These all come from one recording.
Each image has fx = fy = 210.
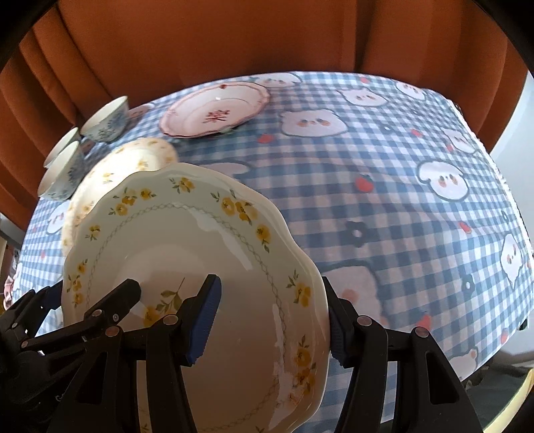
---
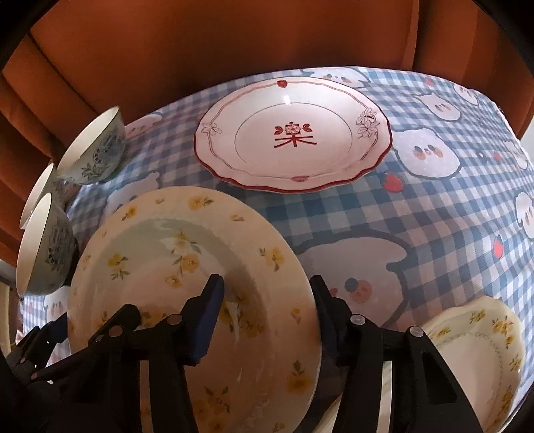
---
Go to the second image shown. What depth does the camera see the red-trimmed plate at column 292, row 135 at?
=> about 7.1 inches
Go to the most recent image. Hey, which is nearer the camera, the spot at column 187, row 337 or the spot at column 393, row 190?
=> the spot at column 187, row 337
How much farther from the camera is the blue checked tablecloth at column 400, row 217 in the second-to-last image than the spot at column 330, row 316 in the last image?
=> 4.2 inches
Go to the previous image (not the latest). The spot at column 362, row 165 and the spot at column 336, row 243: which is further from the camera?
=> the spot at column 362, row 165
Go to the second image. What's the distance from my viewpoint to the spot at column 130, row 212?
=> about 5.4 inches
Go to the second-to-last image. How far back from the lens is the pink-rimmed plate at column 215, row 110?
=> about 11.7 inches
